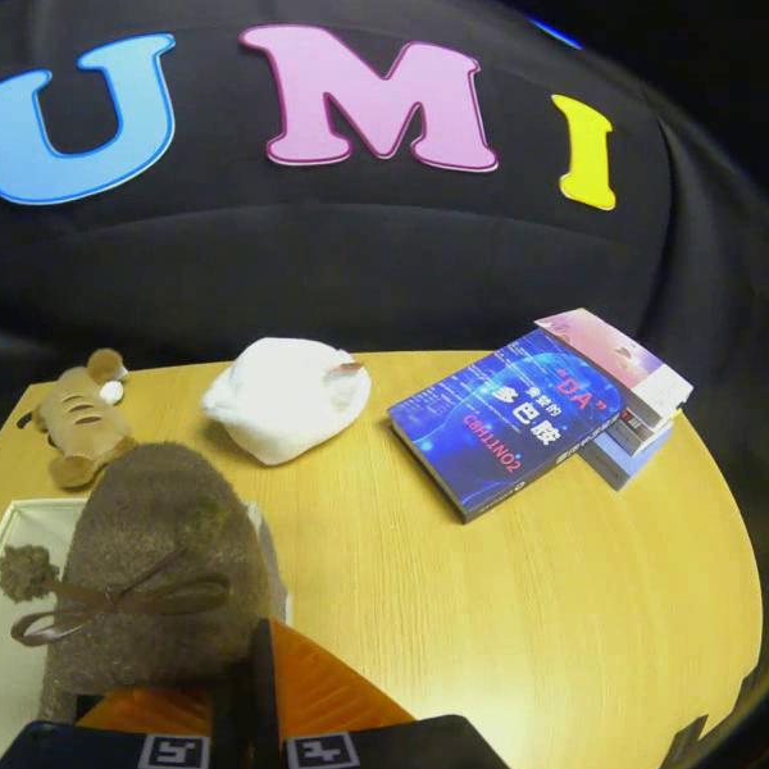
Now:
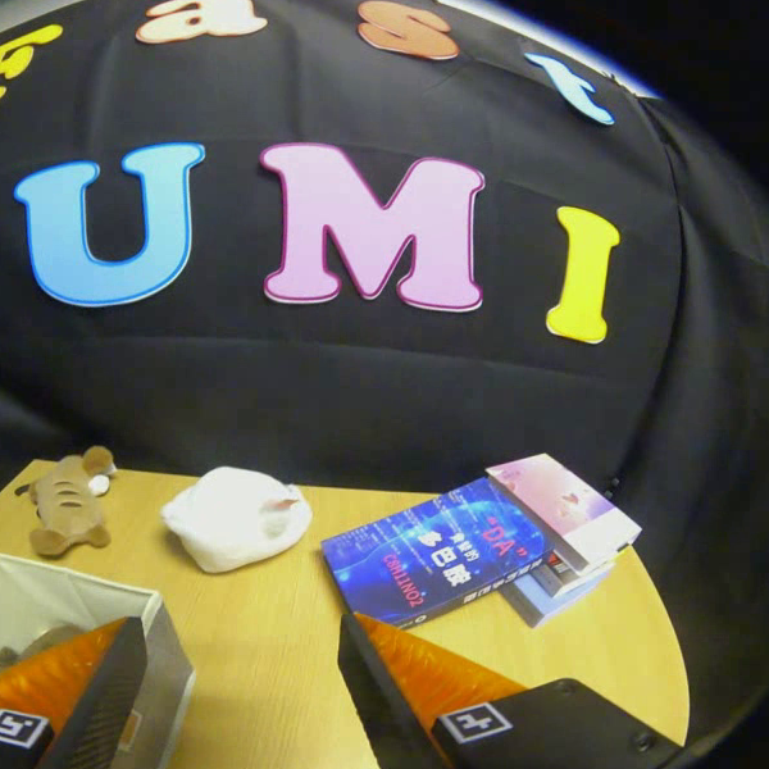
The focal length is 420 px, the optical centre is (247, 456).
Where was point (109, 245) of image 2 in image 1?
[76, 138]
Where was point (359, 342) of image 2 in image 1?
[379, 201]
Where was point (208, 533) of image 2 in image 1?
[264, 417]
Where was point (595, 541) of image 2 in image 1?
[659, 396]
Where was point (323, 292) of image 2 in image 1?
[334, 153]
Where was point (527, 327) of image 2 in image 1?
[543, 190]
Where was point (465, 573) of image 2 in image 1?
[553, 430]
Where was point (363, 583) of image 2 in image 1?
[449, 451]
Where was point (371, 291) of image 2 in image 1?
[384, 151]
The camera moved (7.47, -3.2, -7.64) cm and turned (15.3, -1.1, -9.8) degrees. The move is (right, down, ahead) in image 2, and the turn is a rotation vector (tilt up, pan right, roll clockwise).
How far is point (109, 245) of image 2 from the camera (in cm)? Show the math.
Same point in image 1: (76, 138)
Lens distortion: too large to triangulate
Estimated depth ≈ 57.8 cm
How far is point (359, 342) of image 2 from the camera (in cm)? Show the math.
Same point in image 1: (379, 201)
Lens distortion: too large to triangulate
Estimated depth ≈ 63.7 cm
